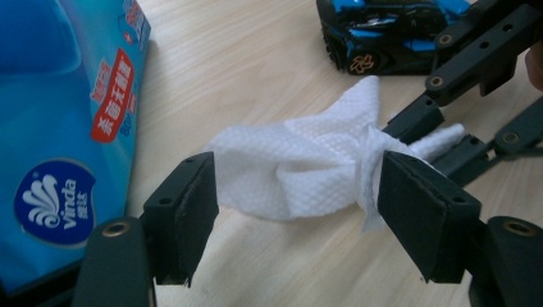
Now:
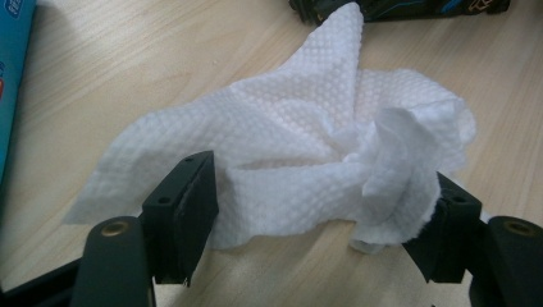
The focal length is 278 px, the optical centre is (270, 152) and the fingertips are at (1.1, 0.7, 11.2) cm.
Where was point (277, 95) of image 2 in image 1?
[318, 131]
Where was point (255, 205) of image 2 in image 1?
[289, 196]
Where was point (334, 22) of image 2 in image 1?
[363, 85]
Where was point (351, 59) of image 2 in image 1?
[374, 109]
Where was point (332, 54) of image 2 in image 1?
[361, 105]
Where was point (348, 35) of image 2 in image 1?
[372, 94]
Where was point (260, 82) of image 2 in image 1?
[307, 121]
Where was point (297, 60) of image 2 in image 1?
[336, 108]
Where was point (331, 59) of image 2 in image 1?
[360, 109]
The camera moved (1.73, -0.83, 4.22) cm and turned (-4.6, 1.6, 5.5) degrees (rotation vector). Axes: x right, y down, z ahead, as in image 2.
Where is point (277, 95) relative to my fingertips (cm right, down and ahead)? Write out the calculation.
Match in image 1: (318, 131)
Lens distortion: small
Without the rotation = (318, 131) rotated by (4.6, -1.6, -5.5) degrees = (307, 104)
Shift in x = 307 - 277 = 30 px
Pixels from centre = 307 - 270 = 37 px
Depth = (focal length * move right - pixels from centre * move ahead) / shift = (278 * 1.73 - 37 * 4.22) / 30 = (480.94 - 156.14) / 30 = 324.8 / 30 = 10.8 cm
Right of the camera = (x - centre x) * depth / focal length = (277 - 270) * 10.8 / 278 = 0.3 cm
Down from the camera = (y - centre y) * depth / focal length = (95 - 152) * 10.8 / 278 = -2.2 cm
From the fingertips = (right, down, depth) - fingertips = (0.3, -2.2, 10.8) - (1.1, 0.7, 11.2) = (-0.8, -2.9, -0.4) cm
Between the fingers? no
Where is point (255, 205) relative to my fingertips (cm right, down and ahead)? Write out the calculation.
Match in image 1: (289, 196)
Lens distortion: small
Without the rotation = (289, 196) rotated by (4.6, -1.6, -5.5) degrees = (284, 172)
Shift in y = 172 - 205 = -33 px
Pixels from centre = 172 - 152 = 20 px
Depth = (focal length * move down - pixels from centre * move ahead) / shift = (278 * (-0.83) - 20 * 4.22) / (-33) = (-230.74 - 84.4) / (-33) = -315.14 / (-33) = 9.5 cm
Right of the camera = (x - centre x) * depth / focal length = (255 - 270) * 9.5 / 278 = -0.5 cm
Down from the camera = (y - centre y) * depth / focal length = (205 - 152) * 9.5 / 278 = 1.8 cm
From the fingertips = (right, down, depth) - fingertips = (-0.5, 1.8, 9.5) - (1.1, 0.7, 11.2) = (-1.6, 1.1, -1.7) cm
Between the fingers? yes
